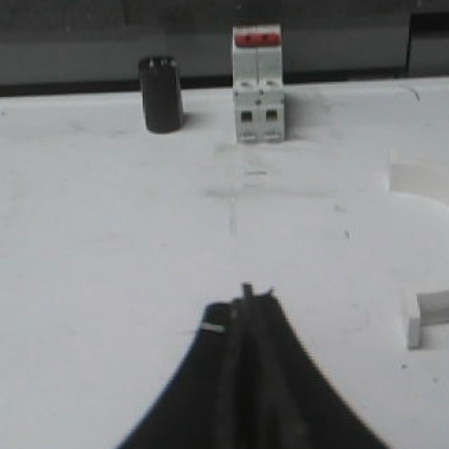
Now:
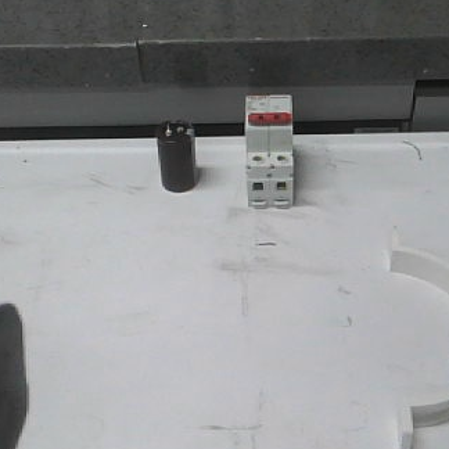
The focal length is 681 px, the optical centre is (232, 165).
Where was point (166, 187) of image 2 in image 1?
[150, 129]
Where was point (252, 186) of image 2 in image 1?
[241, 117]
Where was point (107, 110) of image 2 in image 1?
[90, 62]
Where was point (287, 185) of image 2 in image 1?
[278, 114]
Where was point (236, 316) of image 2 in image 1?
[223, 234]
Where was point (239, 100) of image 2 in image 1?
[226, 43]
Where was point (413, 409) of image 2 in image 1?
[420, 297]
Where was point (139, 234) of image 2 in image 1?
[120, 169]
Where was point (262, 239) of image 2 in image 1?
[252, 169]
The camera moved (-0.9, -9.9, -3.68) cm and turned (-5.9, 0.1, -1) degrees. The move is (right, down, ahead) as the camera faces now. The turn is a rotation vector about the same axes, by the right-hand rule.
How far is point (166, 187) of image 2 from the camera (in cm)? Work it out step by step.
Match in image 1: (150, 129)
Lens distortion: small
Corrected for the turn = (150, 129) rotated by (5.9, -0.1, 1) degrees = (149, 57)
Parallax in y = 57 - 187 = -130 px
Pixels from centre = 57 - 165 = -108 px
Depth = (focal length * move down - pixels from centre * move ahead) / parallax = (681 * (-9.9) - (-108) * (-3.68)) / (-130) = (-6741.9 - 397.44) / (-130) = -7139.34 / (-130) = 54.9 cm
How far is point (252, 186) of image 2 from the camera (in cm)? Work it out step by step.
Match in image 1: (241, 117)
Lens distortion: small
Corrected for the turn = (241, 117) rotated by (5.9, -0.1, 1) degrees = (241, 46)
Parallax in y = 46 - 186 = -140 px
Pixels from centre = 46 - 165 = -119 px
Depth = (focal length * move down - pixels from centre * move ahead) / parallax = (681 * (-9.9) - (-119) * (-3.68)) / (-140) = (-6741.9 - 437.92) / (-140) = -7179.82 / (-140) = 51.3 cm
